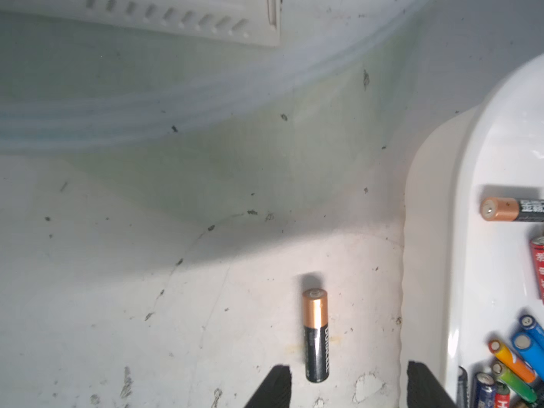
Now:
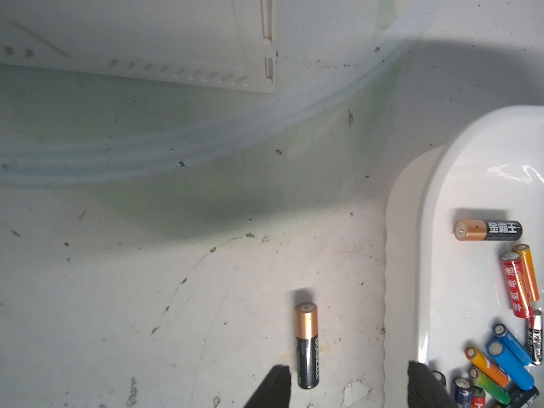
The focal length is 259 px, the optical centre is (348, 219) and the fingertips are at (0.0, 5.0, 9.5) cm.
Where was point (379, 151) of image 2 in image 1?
[398, 118]
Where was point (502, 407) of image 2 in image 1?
[527, 405]
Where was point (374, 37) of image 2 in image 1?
out of view
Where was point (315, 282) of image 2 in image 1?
[325, 266]
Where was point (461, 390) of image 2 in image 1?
[484, 386]
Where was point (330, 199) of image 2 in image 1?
[342, 173]
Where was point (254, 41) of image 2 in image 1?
out of view
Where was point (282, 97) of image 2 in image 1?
[288, 51]
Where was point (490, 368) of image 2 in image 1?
[516, 363]
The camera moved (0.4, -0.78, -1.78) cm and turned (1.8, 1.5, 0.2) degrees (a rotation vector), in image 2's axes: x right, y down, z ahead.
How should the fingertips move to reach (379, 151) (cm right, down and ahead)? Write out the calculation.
In image 1: (398, 118)
Lens distortion: small
With the camera's turn undone = (398, 118) rotated by (-1.8, -1.5, -0.2) degrees = (390, 128)
Parallax in y = 128 − 151 = -23 px
Pixels from centre = 128 − 219 = -91 px
Depth = (focal length × move down − pixels from centre × move ahead) ÷ parallax = (259 × (-0.78) − (-91) × (-1.78)) ÷ (-23) = (-202.02 − 161.98) ÷ (-23) = -364 ÷ (-23) = 15.8 cm
Right of the camera ≈ 1.9 cm
Down from the camera ≈ -3.9 cm
From the fingertips = (right, down, depth) − fingertips = (1.9, -3.9, 15.8) − (0.0, 5.0, 9.5) = (1.9, -8.9, 6.3) cm
Would closing now pinch that exact spot? no
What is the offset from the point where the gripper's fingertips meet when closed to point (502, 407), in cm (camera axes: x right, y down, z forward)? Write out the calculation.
In image 1: (527, 405)
Lens distortion: small
With the camera's turn undone = (527, 405) rotated by (-1.8, -1.5, -0.2) degrees = (522, 414)
Parallax in x = 522 − 502 = 20 px
Pixels from centre = 522 − 348 = 174 px
Depth = (focal length × move right − pixels from centre × move ahead) ÷ parallax = (259 × 0.4 − 174 × (-1.78)) ÷ 20 = (103.6 − (-309.72)) ÷ 20 = 413.32 ÷ 20 = 20.7 cm
Right of the camera ≈ 12.4 cm
Down from the camera ≈ 14.0 cm
From the fingertips = (right, down, depth) − fingertips = (12.4, 14.0, 20.7) − (0.0, 5.0, 9.5) = (12.4, 9.0, 11.2) cm
Would closing now pinch that exact spot? no
